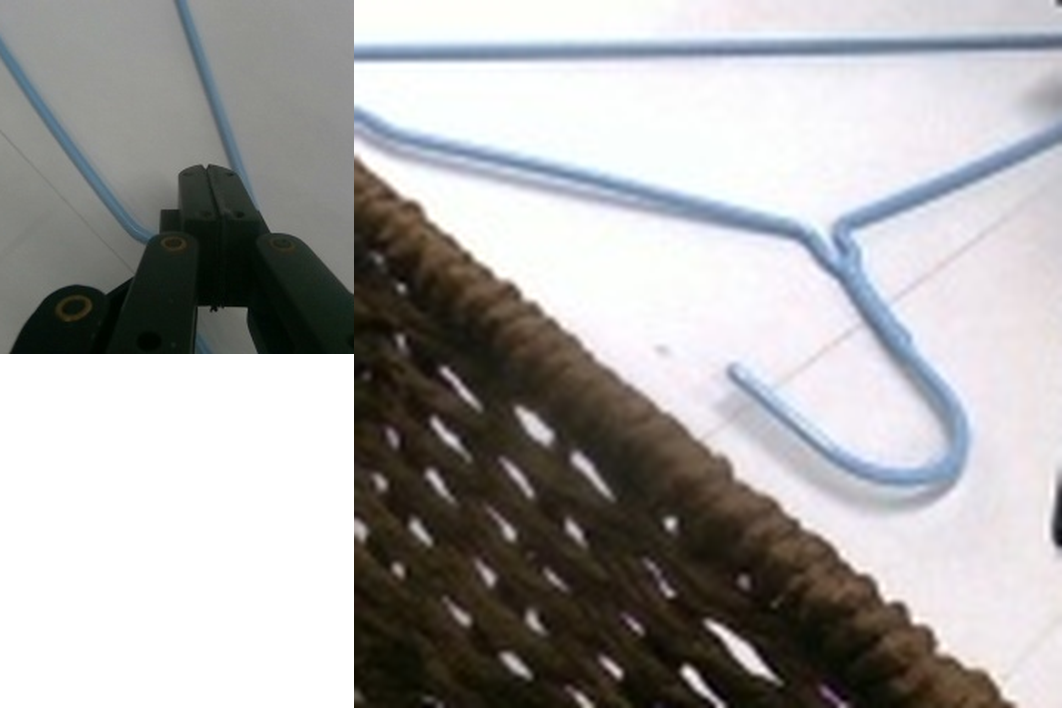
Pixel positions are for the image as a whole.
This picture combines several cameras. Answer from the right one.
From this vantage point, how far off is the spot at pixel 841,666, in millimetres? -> It's roughly 136 millimetres from the lens.
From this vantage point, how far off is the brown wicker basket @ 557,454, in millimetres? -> It's roughly 162 millimetres from the lens.
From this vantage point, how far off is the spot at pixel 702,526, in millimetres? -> It's roughly 145 millimetres from the lens.
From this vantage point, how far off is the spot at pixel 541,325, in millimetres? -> It's roughly 161 millimetres from the lens.
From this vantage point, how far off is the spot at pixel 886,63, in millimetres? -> It's roughly 451 millimetres from the lens.
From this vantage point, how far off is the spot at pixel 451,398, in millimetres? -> It's roughly 175 millimetres from the lens.
